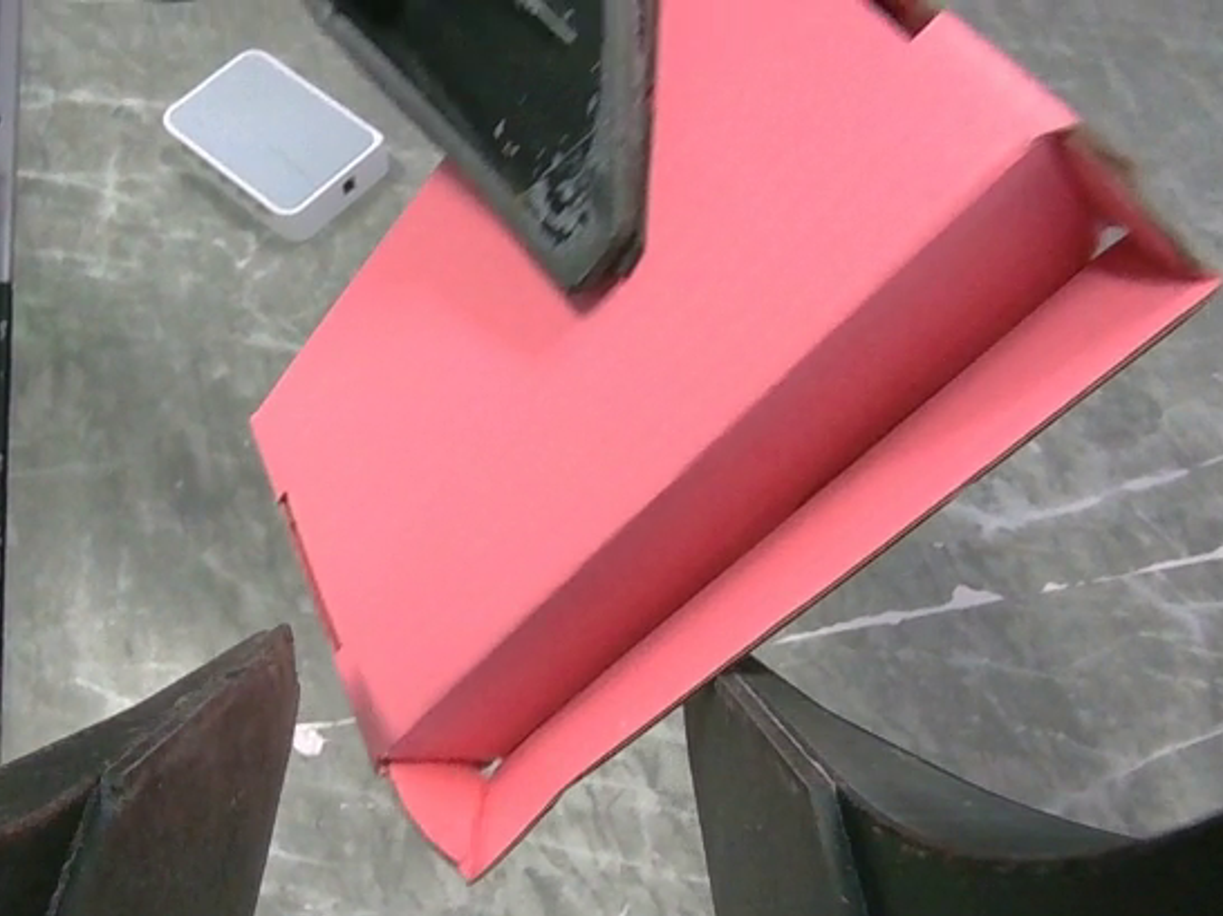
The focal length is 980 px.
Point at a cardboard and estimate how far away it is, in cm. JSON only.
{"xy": [585, 482], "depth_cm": 13.2}
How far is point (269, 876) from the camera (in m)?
0.385
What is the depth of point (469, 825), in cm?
15.8
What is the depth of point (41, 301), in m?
0.492
